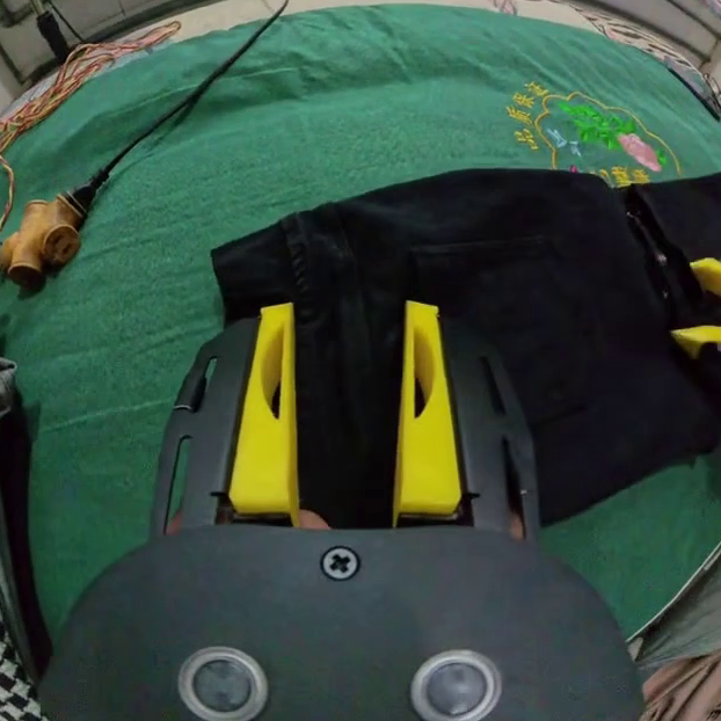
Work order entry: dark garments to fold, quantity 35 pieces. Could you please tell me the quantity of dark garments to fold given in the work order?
The work order gives a quantity of 35 pieces.
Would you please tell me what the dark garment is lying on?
The dark garment is lying on the green cloth.
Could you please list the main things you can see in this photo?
I can see a gripper with yellow jaws, part of another yellow gripper, a dark garment, a green cloth with an embroidered design, a brownish-orange object on a black cord, and some thin colourful cords.
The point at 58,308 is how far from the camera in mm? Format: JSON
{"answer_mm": 209}
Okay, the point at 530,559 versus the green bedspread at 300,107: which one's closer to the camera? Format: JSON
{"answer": "point at 530,559"}
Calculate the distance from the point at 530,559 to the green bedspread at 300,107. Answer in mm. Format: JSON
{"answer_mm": 360}
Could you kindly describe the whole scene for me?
A gripper with a dark body and yellow jaws reaches over a black garment spread on a large green cloth. More yellow gripper tips appear at the right edge, near the other end of the garment. A knobbly brownish-orange object on a black cord sits to the left, and an embroidered floral design with Chinese characters decorates the cloth at the upper right.
